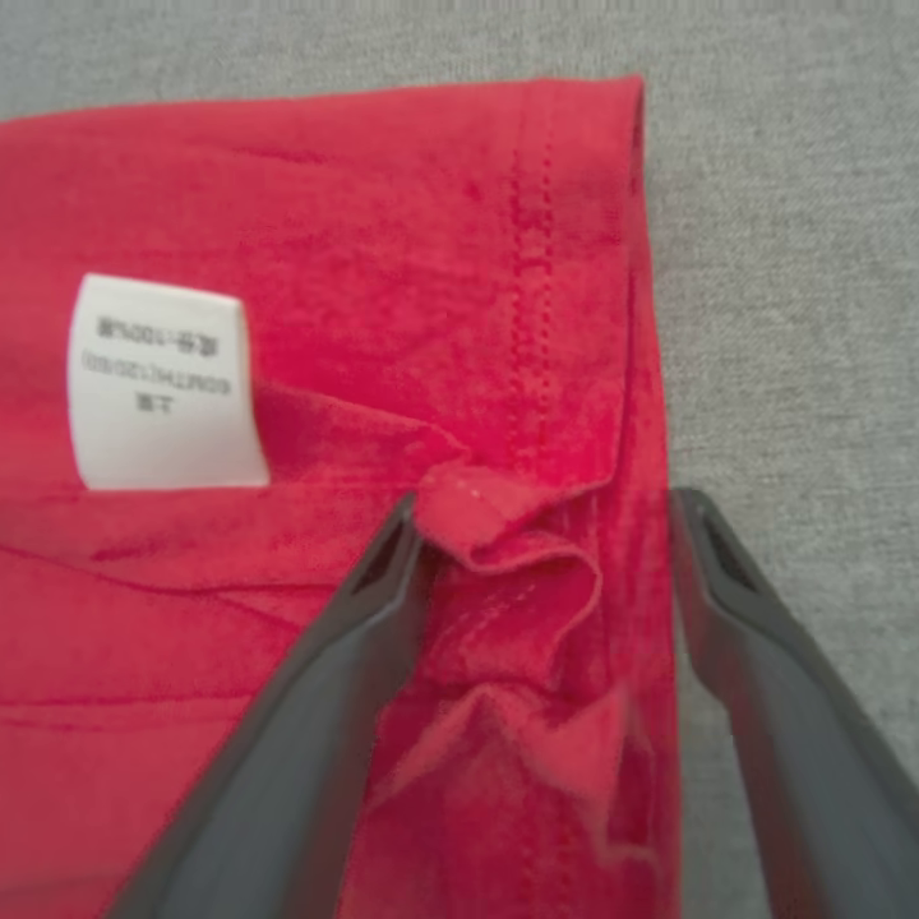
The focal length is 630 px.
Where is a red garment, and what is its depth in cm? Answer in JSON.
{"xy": [44, 623], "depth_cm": 10.5}
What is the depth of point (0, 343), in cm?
10.5
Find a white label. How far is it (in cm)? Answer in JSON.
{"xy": [162, 416], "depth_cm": 9.1}
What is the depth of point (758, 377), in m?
0.10
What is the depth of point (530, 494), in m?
0.10
